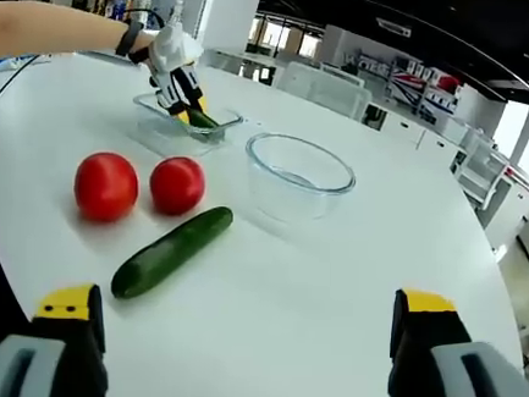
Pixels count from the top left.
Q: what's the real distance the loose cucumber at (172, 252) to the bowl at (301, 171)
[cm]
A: 28.4
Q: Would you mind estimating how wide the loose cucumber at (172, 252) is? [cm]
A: 3.1
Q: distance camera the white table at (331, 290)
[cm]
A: 24.8
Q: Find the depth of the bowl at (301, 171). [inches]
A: 17.3
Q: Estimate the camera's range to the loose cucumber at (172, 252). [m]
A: 0.214
